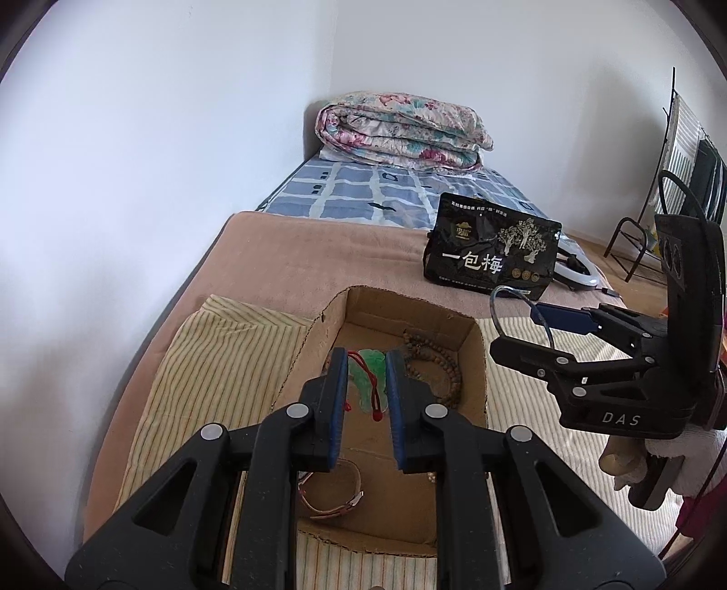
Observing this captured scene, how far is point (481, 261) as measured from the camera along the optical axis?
17.25 inches

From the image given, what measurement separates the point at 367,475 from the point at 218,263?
395mm

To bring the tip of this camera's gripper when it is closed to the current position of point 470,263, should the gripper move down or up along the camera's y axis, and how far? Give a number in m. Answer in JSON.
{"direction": "up", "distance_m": 0.072}

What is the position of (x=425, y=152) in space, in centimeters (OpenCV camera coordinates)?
(25.1, -55.5, 105.2)

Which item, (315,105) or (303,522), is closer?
(303,522)

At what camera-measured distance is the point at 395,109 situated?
0.919 m

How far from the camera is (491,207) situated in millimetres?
408

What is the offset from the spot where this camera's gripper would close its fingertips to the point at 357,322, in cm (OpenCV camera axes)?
(-0.8, 1.0, 22.3)

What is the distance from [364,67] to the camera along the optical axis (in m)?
1.186

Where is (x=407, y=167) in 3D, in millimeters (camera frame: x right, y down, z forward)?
(179, -498, 1090)

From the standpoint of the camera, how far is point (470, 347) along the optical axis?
30.6 centimetres

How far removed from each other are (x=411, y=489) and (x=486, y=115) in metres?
1.756

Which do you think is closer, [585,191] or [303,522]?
[303,522]

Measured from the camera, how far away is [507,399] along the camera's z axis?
292 millimetres

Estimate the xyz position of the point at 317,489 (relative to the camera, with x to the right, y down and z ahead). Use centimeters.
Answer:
(-4.0, 17.4, 19.2)

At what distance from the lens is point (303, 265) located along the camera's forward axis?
462 mm

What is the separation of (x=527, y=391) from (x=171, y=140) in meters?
0.598

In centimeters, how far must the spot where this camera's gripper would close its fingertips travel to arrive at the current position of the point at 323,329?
17.0

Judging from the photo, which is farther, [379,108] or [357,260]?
[379,108]

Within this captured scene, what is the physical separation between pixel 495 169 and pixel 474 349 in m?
1.616

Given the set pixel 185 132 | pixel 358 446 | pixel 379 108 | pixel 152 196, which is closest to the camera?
pixel 358 446

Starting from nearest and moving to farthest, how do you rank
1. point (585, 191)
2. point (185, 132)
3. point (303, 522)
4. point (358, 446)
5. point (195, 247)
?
point (303, 522)
point (358, 446)
point (185, 132)
point (195, 247)
point (585, 191)

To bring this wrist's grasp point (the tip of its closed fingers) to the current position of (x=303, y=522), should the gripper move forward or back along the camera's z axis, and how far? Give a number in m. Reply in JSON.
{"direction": "forward", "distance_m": 0.029}

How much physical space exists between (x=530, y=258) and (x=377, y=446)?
389mm

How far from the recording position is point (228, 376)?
10.80 inches

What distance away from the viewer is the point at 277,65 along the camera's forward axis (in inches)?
21.81

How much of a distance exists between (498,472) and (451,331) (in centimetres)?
28.0
